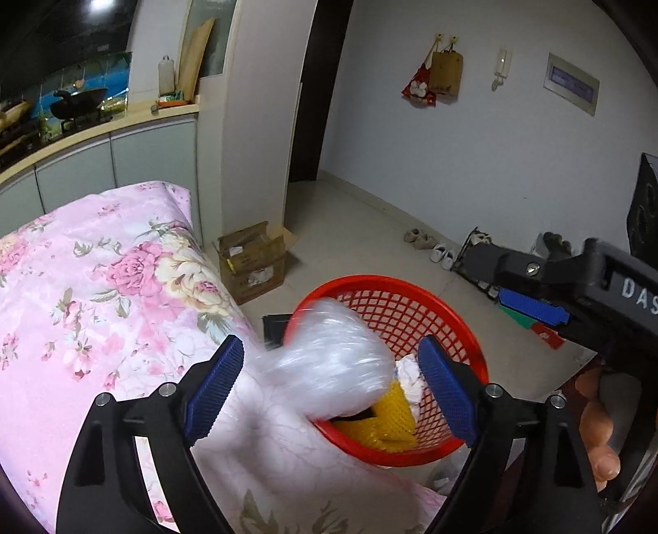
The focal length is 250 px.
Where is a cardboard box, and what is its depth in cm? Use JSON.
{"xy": [252, 254], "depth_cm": 94.9}
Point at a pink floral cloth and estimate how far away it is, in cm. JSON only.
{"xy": [113, 299], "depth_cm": 16.4}
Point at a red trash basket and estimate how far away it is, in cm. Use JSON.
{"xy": [403, 312], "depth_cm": 30.4}
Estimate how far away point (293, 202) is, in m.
1.884
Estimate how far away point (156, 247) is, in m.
0.232
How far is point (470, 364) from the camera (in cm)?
23.1
